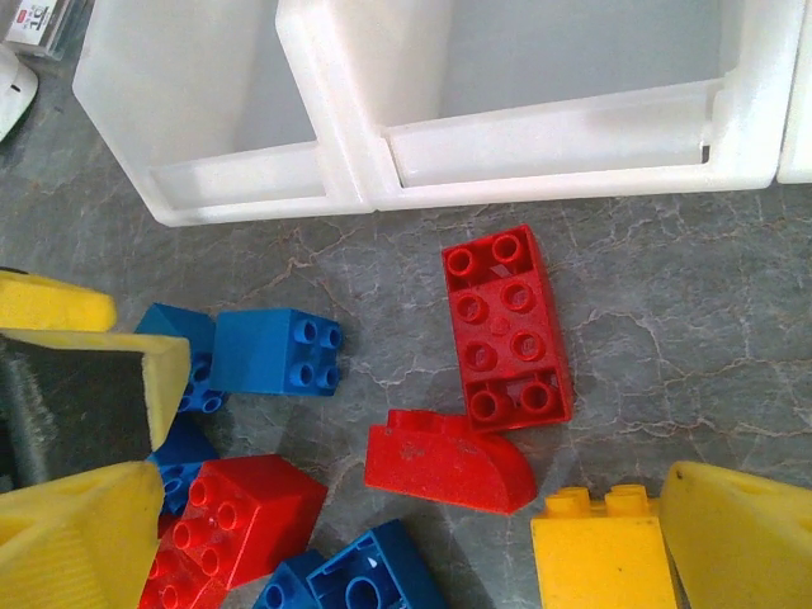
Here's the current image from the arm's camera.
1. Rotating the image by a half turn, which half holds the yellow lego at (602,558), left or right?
Left
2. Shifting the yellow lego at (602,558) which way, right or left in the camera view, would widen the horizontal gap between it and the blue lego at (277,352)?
Right
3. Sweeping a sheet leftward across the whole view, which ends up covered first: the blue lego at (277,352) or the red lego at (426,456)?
The red lego
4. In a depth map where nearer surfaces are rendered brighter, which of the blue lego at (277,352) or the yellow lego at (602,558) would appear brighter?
The yellow lego
